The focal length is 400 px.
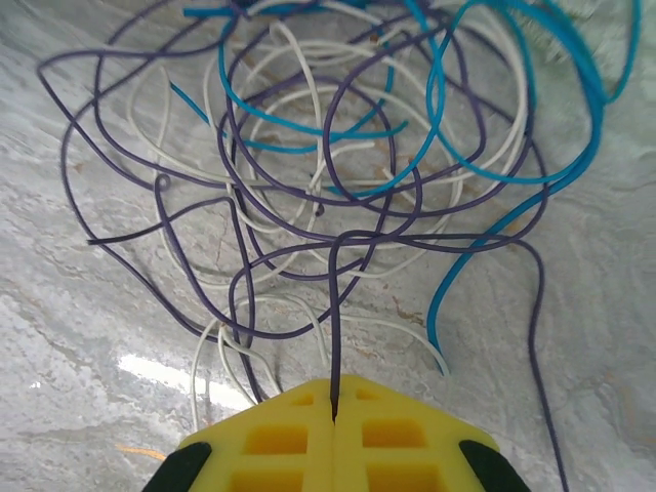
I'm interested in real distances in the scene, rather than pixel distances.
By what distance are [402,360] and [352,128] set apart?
0.089m

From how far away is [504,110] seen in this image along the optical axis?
0.477 ft

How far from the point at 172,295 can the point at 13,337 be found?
0.250 ft

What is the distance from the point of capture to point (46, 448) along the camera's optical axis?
16.6 cm

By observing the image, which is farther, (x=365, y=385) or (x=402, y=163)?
(x=402, y=163)

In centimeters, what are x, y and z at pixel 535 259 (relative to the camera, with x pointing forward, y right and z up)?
(14.2, 7.3, -0.5)

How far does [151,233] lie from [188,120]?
0.049 m

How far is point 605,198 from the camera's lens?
0.139 m

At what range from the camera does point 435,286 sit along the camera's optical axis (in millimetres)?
146

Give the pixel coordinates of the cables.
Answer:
(349, 154)

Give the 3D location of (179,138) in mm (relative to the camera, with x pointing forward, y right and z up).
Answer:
(164, -62, 44)

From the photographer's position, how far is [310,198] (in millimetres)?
148

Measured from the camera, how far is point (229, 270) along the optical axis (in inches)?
6.23

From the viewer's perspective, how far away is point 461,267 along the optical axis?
145 mm

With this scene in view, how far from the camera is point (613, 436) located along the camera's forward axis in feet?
0.444

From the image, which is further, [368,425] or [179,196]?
[179,196]

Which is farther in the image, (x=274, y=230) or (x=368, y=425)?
(x=274, y=230)

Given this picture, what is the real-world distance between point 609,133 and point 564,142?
0.015 meters
